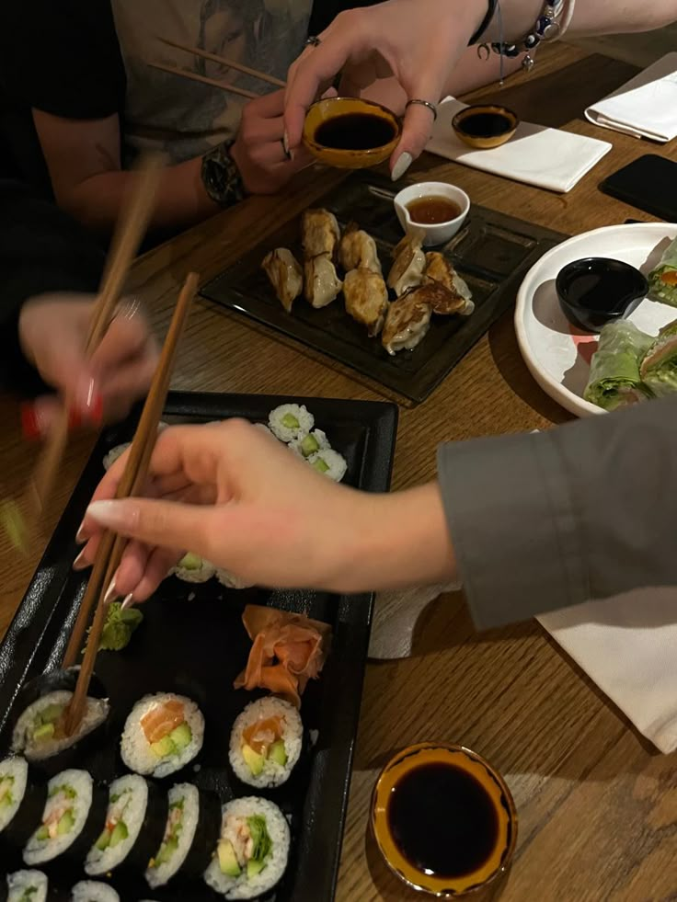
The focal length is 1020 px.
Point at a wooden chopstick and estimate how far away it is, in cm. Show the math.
Pixel: (126, 489)
Opposite edges: (67, 732), (192, 272)
Size in pixels = √((192 - 67)² + (732 - 272)²) = 477 px
Physical size ≈ 23.1 cm
Distance = focal length · physical size / size in pixels = 1020 · 23.1 / 477 = 49.4 cm
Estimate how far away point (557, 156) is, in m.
0.815
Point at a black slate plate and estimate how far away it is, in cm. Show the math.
Pixel: (349, 341)
Opposite edges: (206, 297), (565, 236)
Size in pixels = √((565 - 206)² + (297 - 236)²) = 364 px
Physical size ≈ 25.8 cm
Distance = focal length · physical size / size in pixels = 1020 · 25.8 / 364 = 72.3 cm
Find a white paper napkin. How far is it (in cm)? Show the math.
Pixel: (522, 153)
Opposite edges: (431, 138), (595, 164)
Size in pixels = √((595 - 431)² + (164 - 138)²) = 166 px
Physical size ≈ 13.3 cm
Distance = focal length · physical size / size in pixels = 1020 · 13.3 / 166 = 81.7 cm
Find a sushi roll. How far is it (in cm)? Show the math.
Pixel: (186, 835)
Opposite edges: (163, 885), (203, 793)
Size in pixels = √((203 - 163)² + (885 - 793)²) = 100 px
Physical size ≈ 4.9 cm
Distance = focal length · physical size / size in pixels = 1020 · 4.9 / 100 = 50.0 cm
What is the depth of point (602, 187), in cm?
79.3
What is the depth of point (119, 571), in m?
0.510
